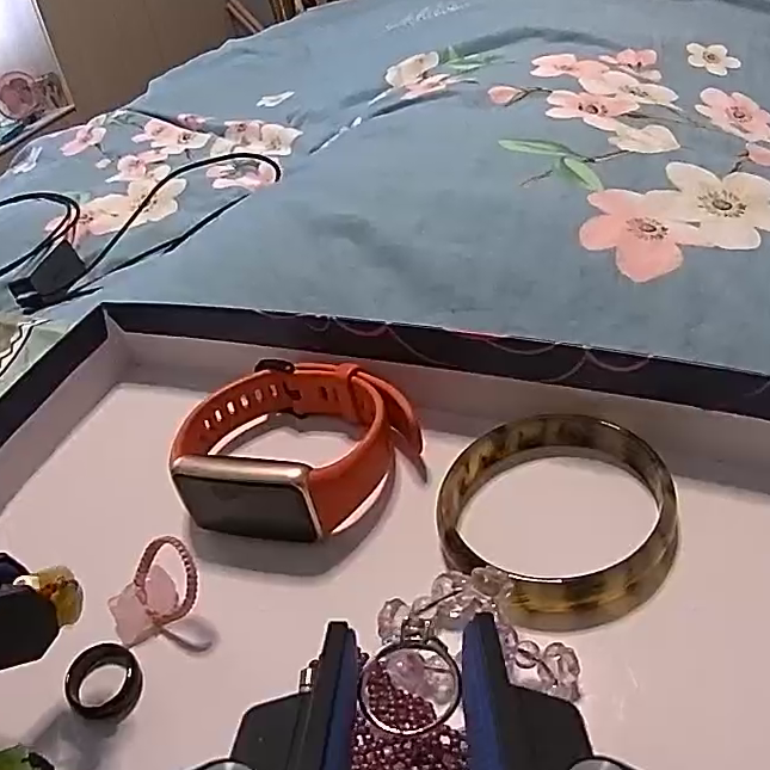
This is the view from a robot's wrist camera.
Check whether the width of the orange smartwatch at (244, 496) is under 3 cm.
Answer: no
